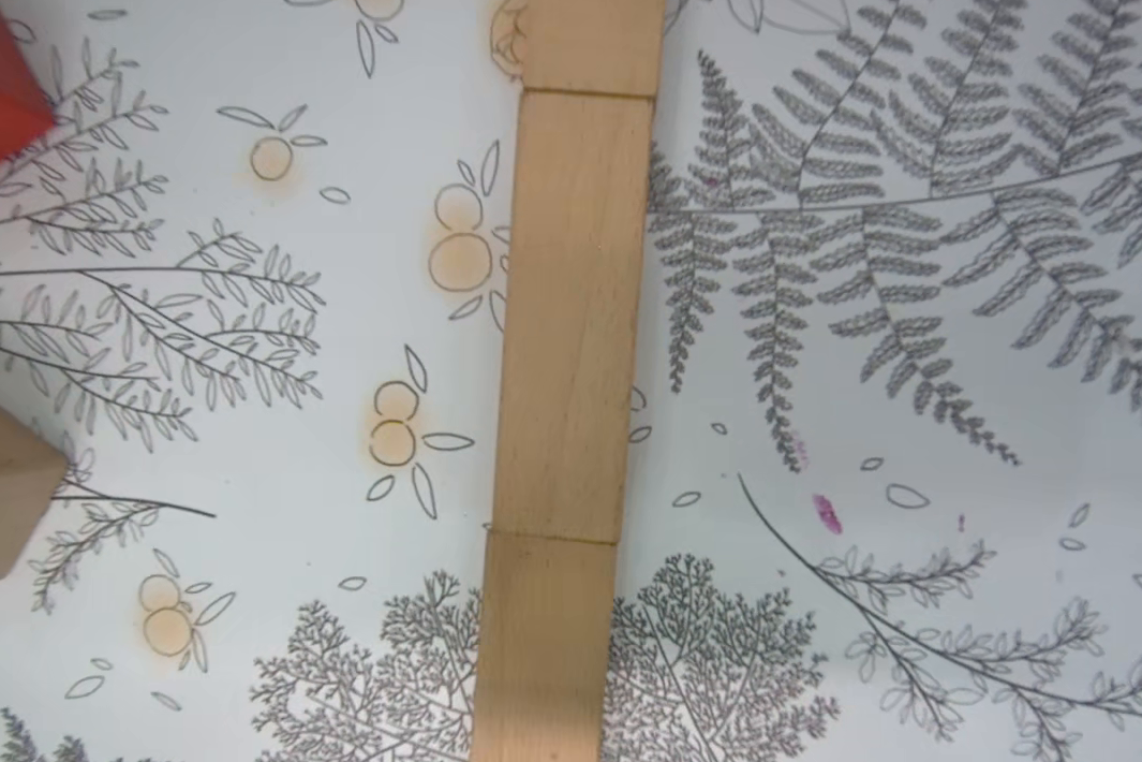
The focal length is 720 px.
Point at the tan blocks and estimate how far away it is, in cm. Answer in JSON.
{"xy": [580, 311], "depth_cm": 13.1}
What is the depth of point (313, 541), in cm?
15.0
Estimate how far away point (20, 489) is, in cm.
14.0
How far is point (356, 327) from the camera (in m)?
0.15
